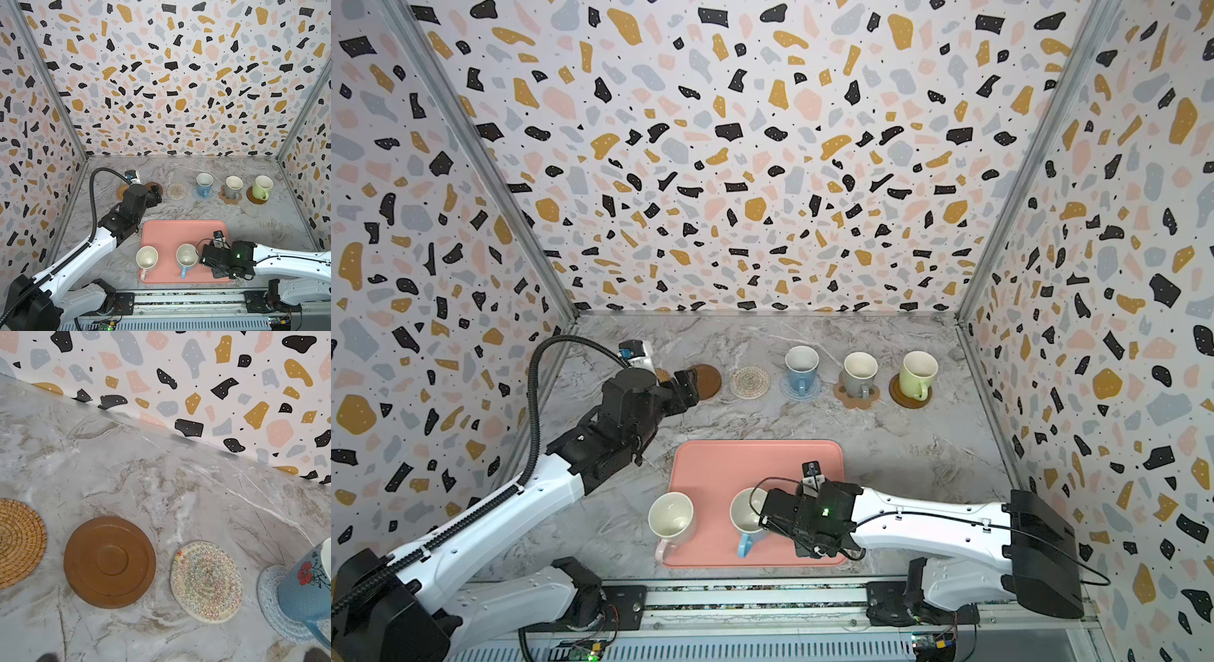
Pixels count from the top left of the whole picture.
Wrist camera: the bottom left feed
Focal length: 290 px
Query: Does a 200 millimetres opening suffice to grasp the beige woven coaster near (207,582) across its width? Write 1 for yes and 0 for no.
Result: 1
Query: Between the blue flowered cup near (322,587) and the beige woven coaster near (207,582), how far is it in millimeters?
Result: 138 millimetres
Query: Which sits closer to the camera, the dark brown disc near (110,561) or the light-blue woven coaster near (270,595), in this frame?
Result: The dark brown disc
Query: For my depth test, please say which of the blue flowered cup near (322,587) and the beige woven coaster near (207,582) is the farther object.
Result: The beige woven coaster
